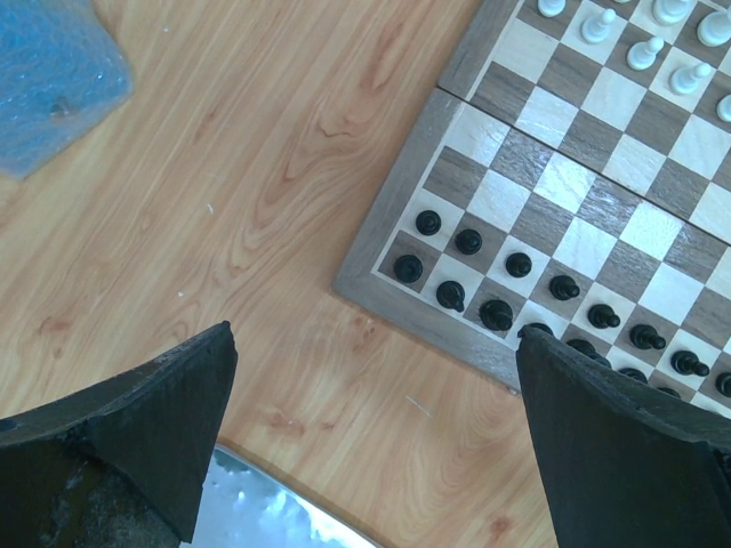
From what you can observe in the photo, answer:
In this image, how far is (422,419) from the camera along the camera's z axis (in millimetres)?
344

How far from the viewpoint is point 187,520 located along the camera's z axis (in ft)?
0.376

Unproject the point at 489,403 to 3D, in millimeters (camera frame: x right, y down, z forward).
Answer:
(86, 90, 340)

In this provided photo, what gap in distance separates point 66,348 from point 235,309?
0.425ft

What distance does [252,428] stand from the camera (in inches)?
13.95

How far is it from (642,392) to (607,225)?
9.25 inches

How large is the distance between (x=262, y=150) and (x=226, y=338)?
8.97 inches

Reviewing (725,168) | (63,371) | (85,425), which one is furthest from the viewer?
(63,371)

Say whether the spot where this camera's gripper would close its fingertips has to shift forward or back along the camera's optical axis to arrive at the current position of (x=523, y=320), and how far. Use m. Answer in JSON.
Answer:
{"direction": "forward", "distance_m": 0.161}

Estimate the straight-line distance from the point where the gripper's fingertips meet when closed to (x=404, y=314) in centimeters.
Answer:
16.8

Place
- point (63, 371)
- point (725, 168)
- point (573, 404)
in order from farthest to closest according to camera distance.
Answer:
point (63, 371) → point (725, 168) → point (573, 404)

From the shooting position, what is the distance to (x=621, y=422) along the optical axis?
0.085m

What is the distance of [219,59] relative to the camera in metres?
0.341

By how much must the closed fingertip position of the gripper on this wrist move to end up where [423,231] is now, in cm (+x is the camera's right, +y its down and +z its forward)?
(3.3, -4.5, 15.6)

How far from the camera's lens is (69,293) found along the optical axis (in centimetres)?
35.9

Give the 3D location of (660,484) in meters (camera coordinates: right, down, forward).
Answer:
(0.045, 0.032, 0.073)

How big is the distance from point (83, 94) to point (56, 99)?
0.017 metres

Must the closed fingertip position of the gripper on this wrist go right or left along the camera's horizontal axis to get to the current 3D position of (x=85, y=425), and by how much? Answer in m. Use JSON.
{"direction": "left", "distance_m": 0.046}

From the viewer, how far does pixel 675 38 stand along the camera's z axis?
0.961 feet

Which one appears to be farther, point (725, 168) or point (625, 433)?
point (725, 168)

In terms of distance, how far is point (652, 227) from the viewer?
30.0 cm

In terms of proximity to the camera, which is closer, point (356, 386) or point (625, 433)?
point (625, 433)

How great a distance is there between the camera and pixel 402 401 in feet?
1.130

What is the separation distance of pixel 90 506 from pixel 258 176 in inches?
11.39

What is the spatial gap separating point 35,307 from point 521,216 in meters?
0.346

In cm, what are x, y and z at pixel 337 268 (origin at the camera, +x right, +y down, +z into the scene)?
(-1.9, -0.3, 34.3)
